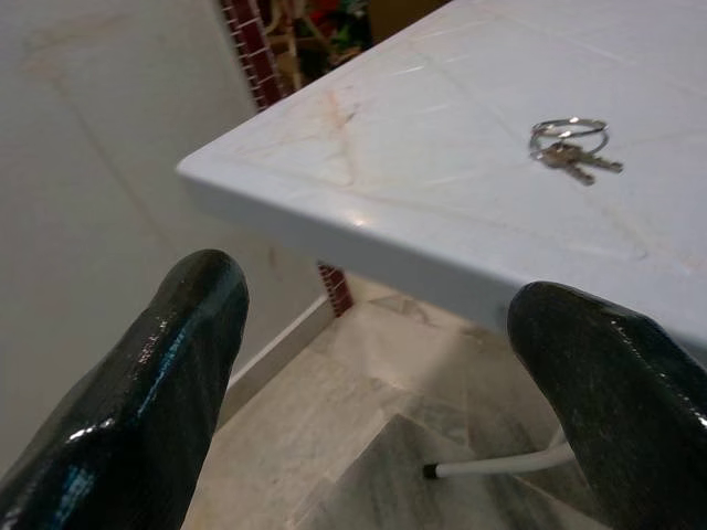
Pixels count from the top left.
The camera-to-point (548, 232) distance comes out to 0.21 metres.
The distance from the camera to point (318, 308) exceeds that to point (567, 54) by 0.79 metres.
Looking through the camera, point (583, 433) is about 0.08 metres away.
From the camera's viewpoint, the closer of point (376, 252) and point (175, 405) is point (175, 405).
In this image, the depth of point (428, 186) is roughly 0.27 metres.
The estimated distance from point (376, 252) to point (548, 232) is 0.09 metres.
